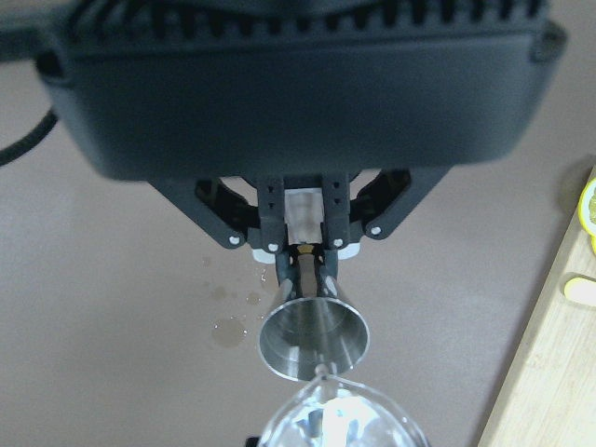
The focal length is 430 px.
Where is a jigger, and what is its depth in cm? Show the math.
Location: (313, 337)
Edges: (266, 317), (361, 317)
Size in pixels = 361 - 266 = 95 px
True size ~ 4.4 cm
Depth = focal length * true size / size in pixels = 430 * 4.4 / 95 = 19.9 cm
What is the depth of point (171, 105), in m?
0.078
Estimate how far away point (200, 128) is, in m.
0.081
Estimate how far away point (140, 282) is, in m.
0.380
